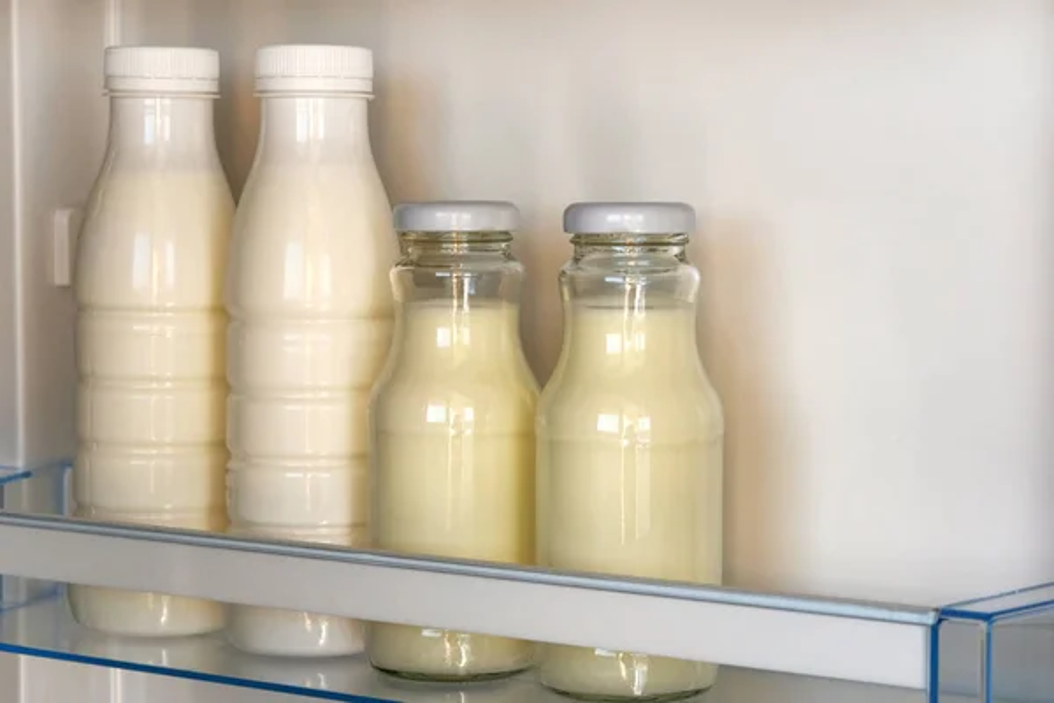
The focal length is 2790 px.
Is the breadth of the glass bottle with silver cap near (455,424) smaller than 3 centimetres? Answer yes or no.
No.
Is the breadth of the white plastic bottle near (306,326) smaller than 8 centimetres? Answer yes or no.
Yes.
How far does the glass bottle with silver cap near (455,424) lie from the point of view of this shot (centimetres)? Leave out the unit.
83.9
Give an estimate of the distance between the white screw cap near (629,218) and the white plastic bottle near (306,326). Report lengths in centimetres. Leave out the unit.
12.5
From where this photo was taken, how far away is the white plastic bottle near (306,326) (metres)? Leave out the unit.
0.881
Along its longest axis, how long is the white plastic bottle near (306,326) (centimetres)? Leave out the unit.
19.3
